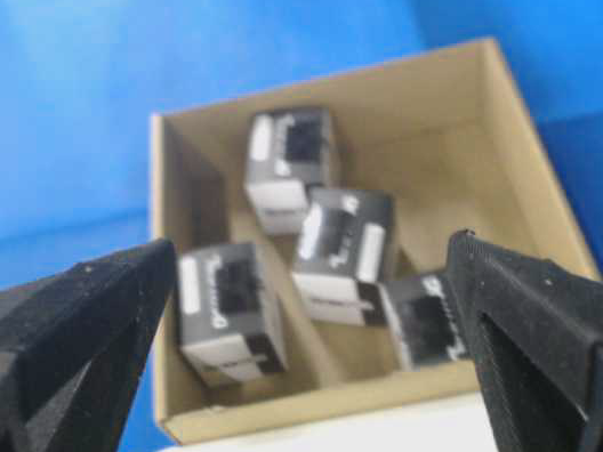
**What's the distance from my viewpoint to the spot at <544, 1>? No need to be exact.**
About 560 mm

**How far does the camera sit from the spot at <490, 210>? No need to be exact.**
About 465 mm

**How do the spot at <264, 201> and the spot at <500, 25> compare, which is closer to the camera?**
The spot at <264, 201>

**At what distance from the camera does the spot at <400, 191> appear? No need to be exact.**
About 485 mm

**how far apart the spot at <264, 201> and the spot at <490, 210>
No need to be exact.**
About 142 mm

